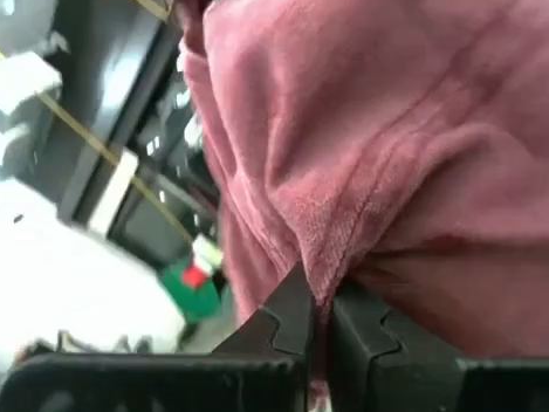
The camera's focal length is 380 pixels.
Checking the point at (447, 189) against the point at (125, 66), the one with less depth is the point at (447, 189).
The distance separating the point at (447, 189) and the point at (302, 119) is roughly 41 mm.
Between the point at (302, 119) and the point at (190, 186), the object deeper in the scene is the point at (190, 186).
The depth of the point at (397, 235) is 97 mm.
